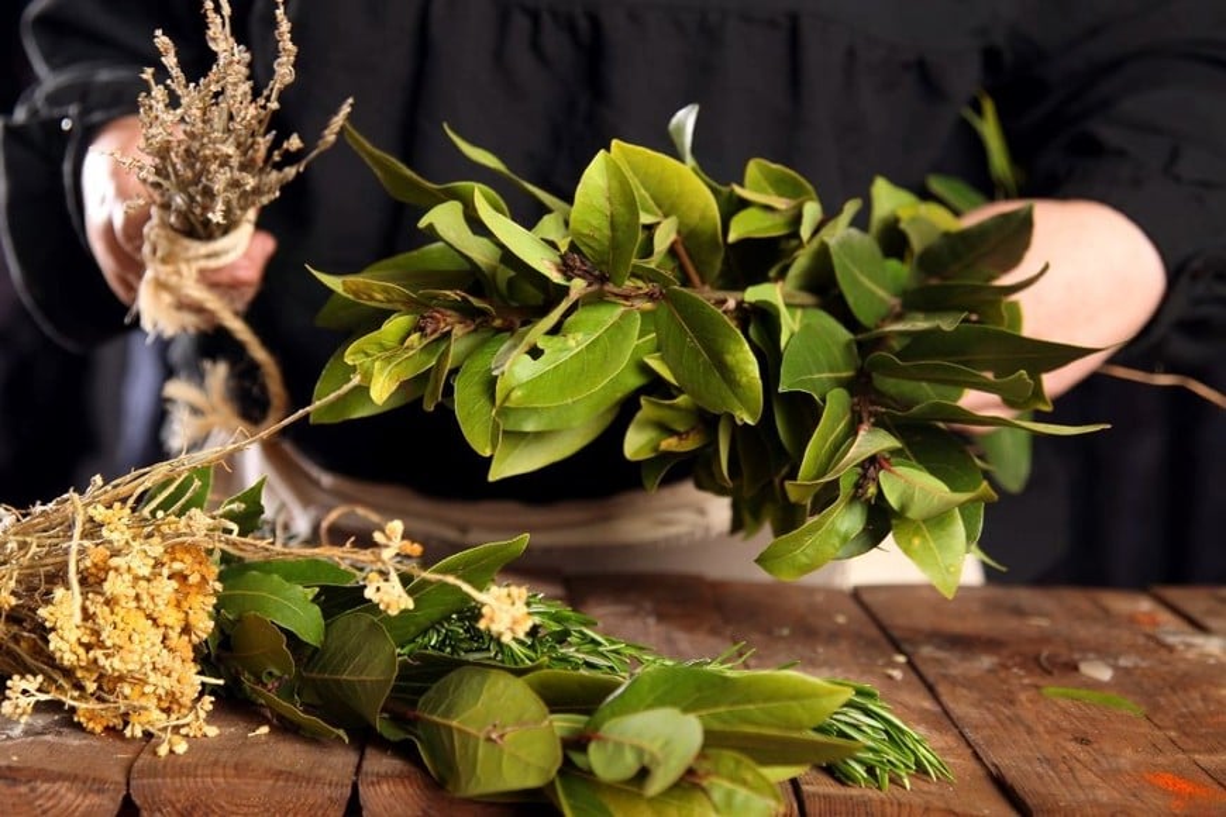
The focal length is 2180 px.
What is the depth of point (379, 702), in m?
0.865
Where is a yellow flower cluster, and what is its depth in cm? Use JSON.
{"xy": [134, 626], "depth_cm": 86.4}
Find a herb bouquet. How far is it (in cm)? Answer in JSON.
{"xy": [713, 338], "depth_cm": 91.4}
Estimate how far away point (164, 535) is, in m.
0.887
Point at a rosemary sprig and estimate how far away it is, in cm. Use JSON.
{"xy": [624, 657], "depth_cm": 95.8}
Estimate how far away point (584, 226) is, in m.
0.912
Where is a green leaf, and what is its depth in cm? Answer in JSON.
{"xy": [729, 696], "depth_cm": 83.0}
